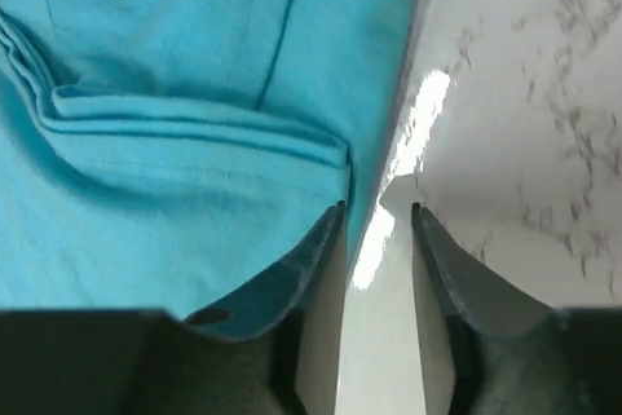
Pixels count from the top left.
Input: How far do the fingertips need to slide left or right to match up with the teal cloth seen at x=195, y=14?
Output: 2.4 inches to the left, roughly.
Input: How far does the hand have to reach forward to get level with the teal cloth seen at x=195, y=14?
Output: 2.5 inches or so.
